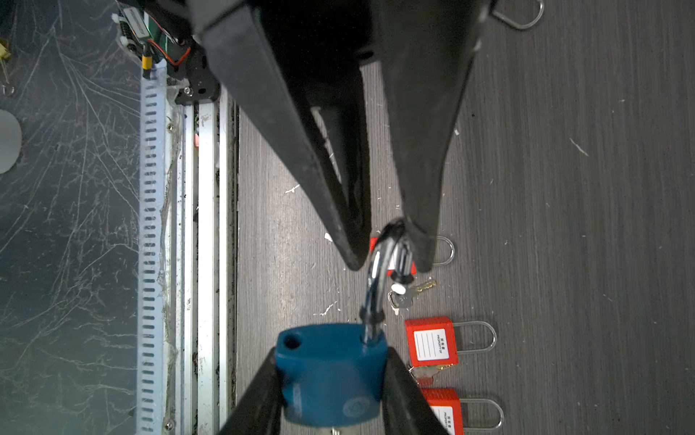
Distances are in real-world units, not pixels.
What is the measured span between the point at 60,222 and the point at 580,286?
64.3 centimetres

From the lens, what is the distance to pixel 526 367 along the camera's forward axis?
0.806ft

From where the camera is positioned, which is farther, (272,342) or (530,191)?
(272,342)

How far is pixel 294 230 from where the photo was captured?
0.294 metres

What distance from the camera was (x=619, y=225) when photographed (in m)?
0.237

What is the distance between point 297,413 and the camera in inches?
3.27

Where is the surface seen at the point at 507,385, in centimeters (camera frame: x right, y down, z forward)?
(17.8, 15.8, 24.8)

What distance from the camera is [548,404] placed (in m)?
0.241

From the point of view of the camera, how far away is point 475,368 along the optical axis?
25.3 cm

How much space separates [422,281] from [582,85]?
0.247 m

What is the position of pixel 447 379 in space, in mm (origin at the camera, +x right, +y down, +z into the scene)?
(121, 158, 257)

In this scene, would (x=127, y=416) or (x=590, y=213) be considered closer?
(x=590, y=213)

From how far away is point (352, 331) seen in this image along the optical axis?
0.289 feet

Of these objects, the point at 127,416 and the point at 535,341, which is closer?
the point at 535,341

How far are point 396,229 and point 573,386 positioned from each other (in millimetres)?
307

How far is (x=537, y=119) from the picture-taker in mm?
253

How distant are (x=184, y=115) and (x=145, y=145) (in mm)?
66

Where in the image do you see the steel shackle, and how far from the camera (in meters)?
[374,278], 0.079 meters
